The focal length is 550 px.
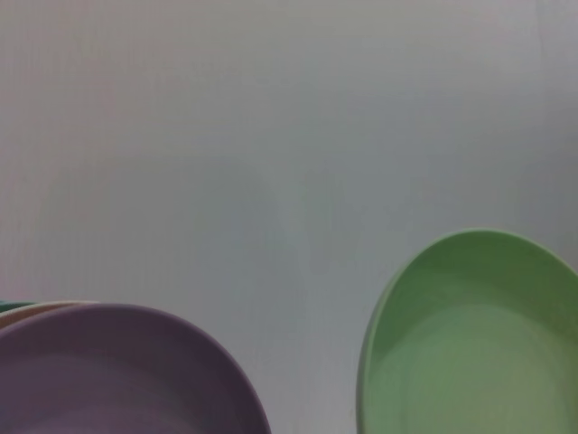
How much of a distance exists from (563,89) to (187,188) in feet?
2.129

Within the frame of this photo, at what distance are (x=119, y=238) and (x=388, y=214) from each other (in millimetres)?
321

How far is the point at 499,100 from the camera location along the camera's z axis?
77.7 cm

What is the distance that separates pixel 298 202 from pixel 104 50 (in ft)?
0.787

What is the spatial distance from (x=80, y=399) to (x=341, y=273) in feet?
1.268

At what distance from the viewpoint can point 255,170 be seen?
22.10 inches

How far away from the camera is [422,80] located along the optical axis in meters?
0.697

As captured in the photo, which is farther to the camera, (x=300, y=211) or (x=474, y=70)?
(x=474, y=70)

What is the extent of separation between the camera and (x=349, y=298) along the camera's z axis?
62.0 centimetres

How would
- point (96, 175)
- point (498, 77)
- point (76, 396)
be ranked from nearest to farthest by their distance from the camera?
point (76, 396)
point (96, 175)
point (498, 77)

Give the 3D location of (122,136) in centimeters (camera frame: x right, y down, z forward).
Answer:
(-14.2, -7.4, 48.9)

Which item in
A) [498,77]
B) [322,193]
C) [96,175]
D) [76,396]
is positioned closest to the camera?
[76,396]

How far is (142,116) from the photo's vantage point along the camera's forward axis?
499 mm

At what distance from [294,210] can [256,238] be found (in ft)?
0.182

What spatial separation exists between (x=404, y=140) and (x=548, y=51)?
0.344 meters

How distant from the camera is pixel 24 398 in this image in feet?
0.819

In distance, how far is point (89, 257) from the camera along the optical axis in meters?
0.471

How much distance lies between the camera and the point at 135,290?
0.491 metres

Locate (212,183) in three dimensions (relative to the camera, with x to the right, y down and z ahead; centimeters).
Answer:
(-6.8, -3.4, 53.5)

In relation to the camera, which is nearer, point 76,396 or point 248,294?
point 76,396

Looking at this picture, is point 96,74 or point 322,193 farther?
point 322,193

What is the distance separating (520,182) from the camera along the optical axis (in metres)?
0.795

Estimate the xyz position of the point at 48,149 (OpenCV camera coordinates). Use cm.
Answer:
(-19.3, -5.7, 45.6)
